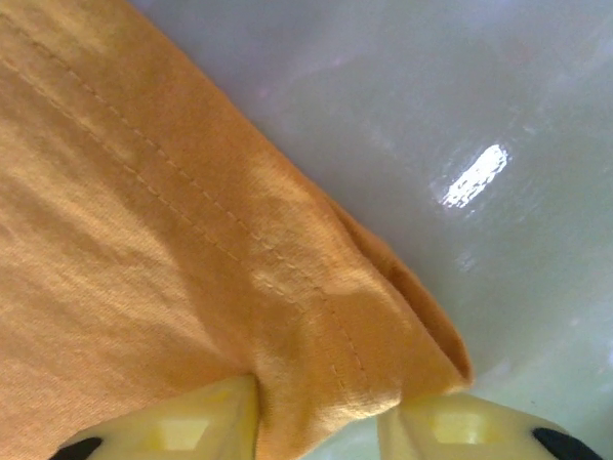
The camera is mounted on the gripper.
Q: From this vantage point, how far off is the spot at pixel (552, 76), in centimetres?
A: 7 cm
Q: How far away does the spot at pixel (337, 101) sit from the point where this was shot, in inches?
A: 3 in
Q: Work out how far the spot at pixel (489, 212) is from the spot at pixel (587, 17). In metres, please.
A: 0.04 m
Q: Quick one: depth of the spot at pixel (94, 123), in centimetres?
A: 7 cm
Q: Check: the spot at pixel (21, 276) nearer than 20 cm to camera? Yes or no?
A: Yes
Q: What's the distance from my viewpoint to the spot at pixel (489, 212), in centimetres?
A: 8 cm
